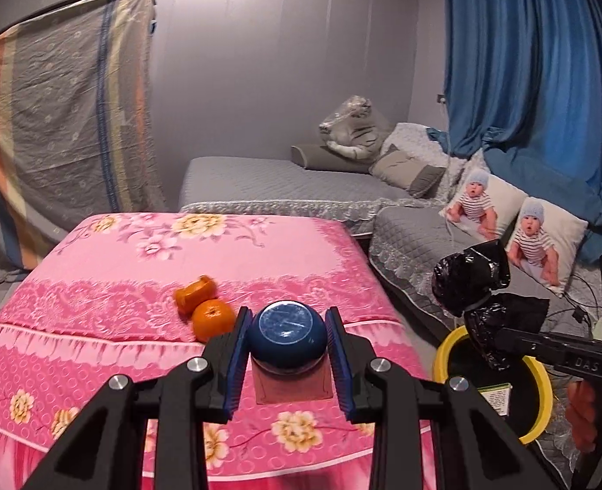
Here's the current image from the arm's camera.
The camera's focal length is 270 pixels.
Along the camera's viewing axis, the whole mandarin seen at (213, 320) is 320 mm out.
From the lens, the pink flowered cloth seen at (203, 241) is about 534 mm away.
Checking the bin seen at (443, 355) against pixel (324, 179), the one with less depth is the bin seen at (443, 355).
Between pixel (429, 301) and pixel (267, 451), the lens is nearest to pixel (267, 451).
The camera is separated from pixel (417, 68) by 2000 mm.
